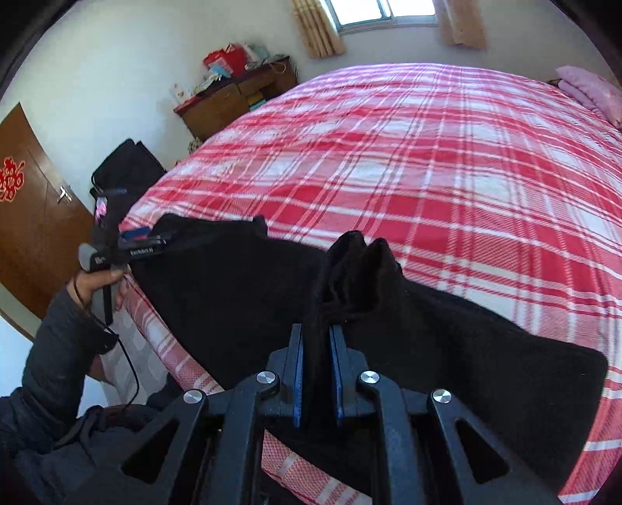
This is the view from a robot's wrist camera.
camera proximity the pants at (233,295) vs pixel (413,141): The pants at (233,295).
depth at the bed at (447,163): 26.1 cm.
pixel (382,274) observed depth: 15.7 cm.
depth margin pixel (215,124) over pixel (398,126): 133.6 cm.
